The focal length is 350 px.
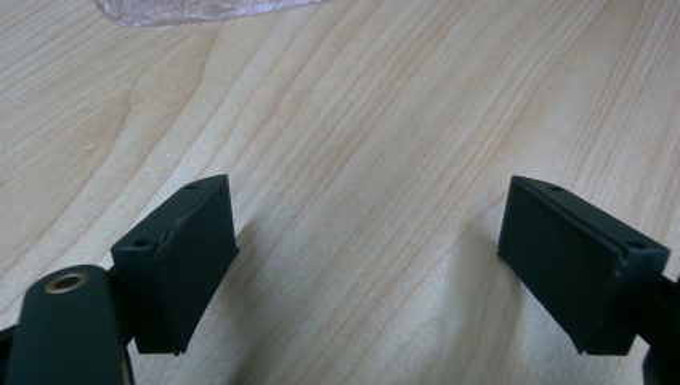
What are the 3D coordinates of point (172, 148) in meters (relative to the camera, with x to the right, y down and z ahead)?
(-0.056, -0.015, 0.117)

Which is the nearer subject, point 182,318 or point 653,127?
point 182,318

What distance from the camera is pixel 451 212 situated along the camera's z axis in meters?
0.11

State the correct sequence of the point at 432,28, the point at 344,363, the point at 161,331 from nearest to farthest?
the point at 161,331, the point at 344,363, the point at 432,28

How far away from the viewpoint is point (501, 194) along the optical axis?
110mm

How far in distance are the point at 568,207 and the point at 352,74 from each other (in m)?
0.09

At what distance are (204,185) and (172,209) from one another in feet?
0.04

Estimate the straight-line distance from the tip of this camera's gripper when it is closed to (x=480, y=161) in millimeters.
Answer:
39

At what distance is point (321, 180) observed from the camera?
0.11 meters

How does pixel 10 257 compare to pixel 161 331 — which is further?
pixel 10 257

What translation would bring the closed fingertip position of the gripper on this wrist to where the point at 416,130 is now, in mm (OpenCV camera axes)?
(16, -23, 9)

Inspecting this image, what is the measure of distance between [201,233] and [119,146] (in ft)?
0.22

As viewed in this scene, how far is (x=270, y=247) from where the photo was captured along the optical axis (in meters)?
0.10

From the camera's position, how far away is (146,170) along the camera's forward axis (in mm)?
113

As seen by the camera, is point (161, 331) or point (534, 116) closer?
point (161, 331)

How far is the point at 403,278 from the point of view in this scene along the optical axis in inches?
3.85

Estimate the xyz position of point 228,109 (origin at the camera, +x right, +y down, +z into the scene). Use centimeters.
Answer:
(-4.0, -3.0, 12.4)

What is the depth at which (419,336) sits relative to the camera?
91mm

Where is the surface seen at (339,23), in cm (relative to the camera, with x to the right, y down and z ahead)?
(0.0, -7.0, 14.4)

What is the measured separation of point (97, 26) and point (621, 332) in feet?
0.64

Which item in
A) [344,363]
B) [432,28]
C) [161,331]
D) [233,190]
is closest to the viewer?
[161,331]

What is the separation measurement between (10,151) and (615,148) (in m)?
0.20

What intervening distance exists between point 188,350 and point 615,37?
0.19 metres

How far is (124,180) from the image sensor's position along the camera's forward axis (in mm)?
111

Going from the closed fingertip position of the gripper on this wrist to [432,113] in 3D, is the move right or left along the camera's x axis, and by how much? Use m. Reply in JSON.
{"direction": "right", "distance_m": 0.023}

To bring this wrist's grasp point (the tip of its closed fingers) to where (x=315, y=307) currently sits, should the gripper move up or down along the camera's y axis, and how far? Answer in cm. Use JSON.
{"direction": "down", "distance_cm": 2.9}

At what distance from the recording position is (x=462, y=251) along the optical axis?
4.00 inches
